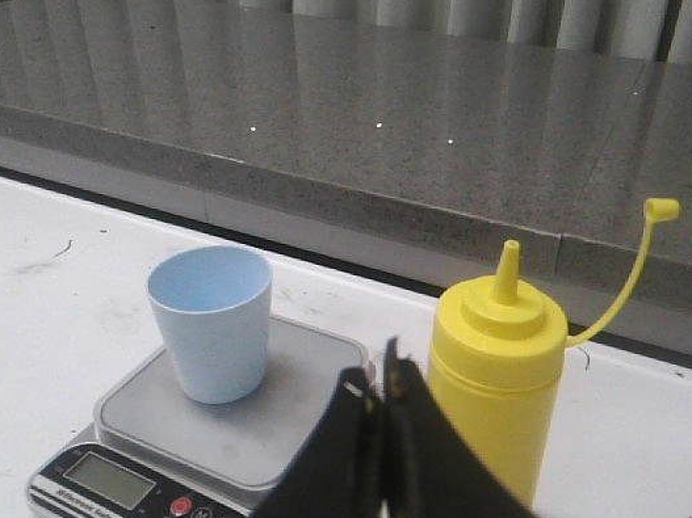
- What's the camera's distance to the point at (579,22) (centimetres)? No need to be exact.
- It's 102 cm away.
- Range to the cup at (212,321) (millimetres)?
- 381 mm from the camera.
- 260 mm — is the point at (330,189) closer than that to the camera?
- No.
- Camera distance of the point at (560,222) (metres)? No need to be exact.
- 0.53 m from the camera.
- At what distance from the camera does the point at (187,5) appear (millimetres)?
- It's 1207 mm away.
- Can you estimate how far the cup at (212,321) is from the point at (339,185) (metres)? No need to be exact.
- 0.24 m or so.
